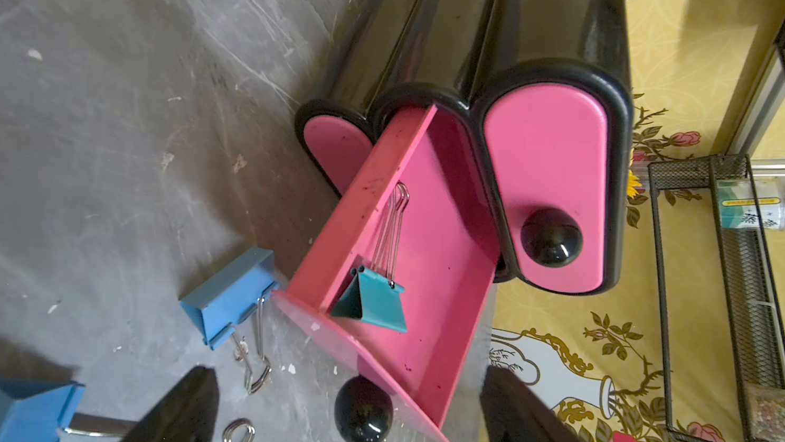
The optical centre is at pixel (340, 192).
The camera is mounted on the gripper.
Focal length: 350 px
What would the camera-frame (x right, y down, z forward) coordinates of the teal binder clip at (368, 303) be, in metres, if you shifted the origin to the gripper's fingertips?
[0.012, 0.006, 0.087]

